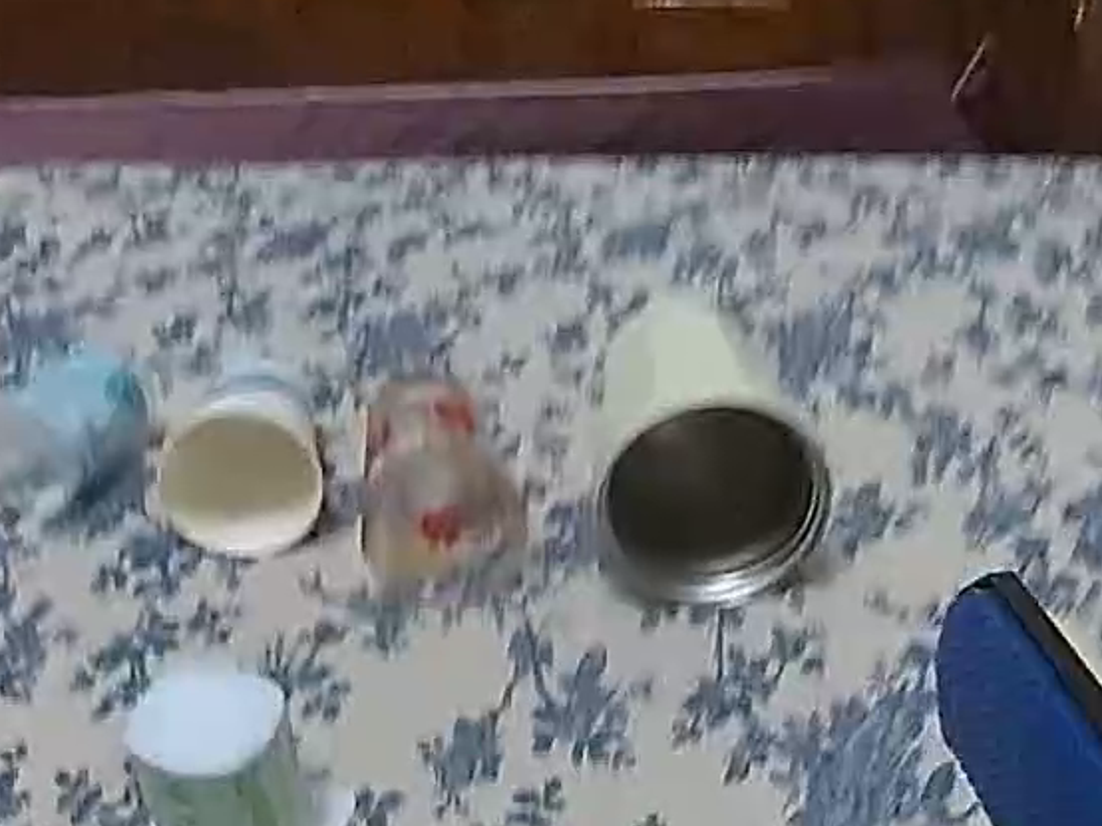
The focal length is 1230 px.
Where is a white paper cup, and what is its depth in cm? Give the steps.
Pixel: (245, 474)
Edges: (158, 459), (323, 459)
Span in the image = 323 - 158 = 165 px
True span ≈ 7.1 cm
Depth = focal length * true span / span in the image = 1230 * 7.1 / 165 = 52.9 cm
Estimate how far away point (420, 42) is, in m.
1.593
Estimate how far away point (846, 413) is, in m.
0.581
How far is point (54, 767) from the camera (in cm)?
40.6
